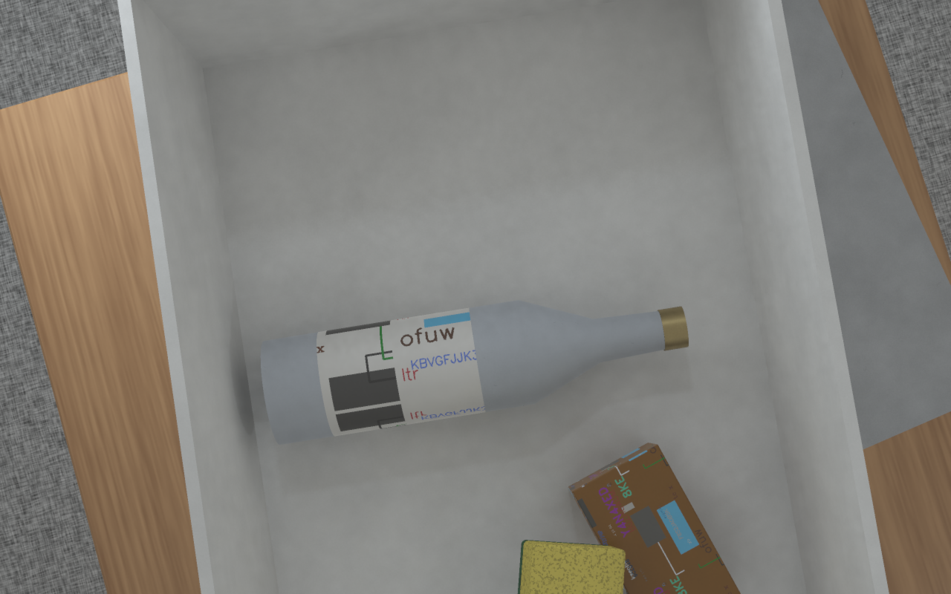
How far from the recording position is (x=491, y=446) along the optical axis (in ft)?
3.531

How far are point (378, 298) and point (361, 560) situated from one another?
0.196 metres

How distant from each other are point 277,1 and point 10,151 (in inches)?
10.79

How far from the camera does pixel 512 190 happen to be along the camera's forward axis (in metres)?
1.092

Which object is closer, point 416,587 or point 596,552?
point 596,552

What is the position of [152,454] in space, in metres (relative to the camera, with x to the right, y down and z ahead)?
(-0.242, 0.118, 1.084)

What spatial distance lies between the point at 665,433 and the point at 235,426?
315 millimetres

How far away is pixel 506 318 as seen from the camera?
1.016 metres

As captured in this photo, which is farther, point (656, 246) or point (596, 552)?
point (656, 246)

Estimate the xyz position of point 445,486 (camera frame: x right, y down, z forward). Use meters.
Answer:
(-0.022, 0.141, 1.075)

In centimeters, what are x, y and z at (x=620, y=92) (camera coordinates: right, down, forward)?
(11.0, -15.5, 109.6)

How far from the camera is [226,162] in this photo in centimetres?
109.8

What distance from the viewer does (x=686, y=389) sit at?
1077 mm

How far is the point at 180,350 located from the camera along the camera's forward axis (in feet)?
2.852

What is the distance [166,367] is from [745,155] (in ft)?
1.496

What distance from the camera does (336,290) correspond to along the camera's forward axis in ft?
3.571

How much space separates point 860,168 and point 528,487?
1.135 feet

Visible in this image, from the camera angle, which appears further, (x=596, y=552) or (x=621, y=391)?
(x=621, y=391)

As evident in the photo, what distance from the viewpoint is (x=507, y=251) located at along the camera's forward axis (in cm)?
108.8

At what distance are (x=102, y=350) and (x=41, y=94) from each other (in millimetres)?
752

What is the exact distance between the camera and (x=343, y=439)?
1.079 m
